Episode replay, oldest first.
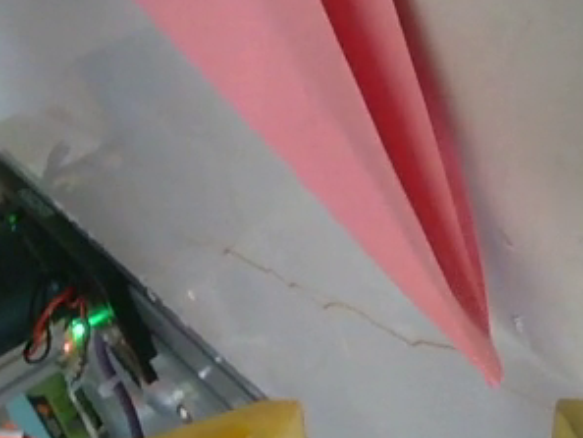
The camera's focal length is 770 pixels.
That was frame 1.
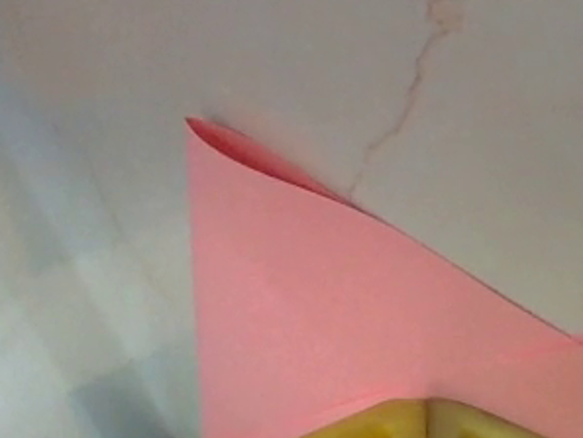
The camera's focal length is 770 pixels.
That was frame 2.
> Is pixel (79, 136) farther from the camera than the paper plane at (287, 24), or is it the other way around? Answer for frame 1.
pixel (79, 136)
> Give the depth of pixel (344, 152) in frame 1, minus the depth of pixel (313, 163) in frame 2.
2.4 cm
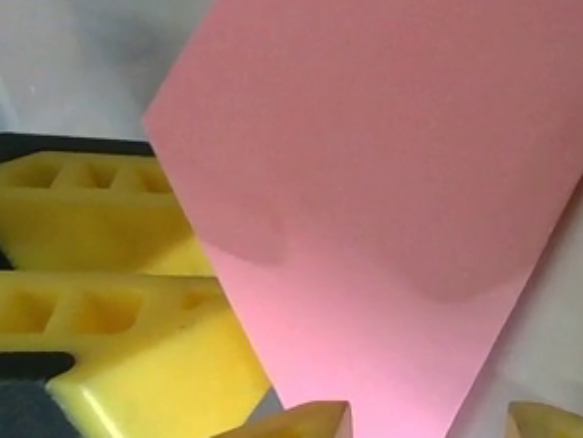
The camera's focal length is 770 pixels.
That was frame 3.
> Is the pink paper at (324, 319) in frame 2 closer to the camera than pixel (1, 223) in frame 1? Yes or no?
yes
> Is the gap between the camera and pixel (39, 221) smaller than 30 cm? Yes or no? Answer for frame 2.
yes
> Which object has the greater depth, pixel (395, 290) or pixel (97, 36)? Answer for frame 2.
pixel (97, 36)
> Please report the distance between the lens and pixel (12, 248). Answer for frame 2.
24.2 cm
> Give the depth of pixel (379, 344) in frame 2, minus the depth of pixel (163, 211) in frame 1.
-14.2 cm
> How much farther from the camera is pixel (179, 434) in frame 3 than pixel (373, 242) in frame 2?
3.8 cm
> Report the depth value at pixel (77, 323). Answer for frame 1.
42.9 cm
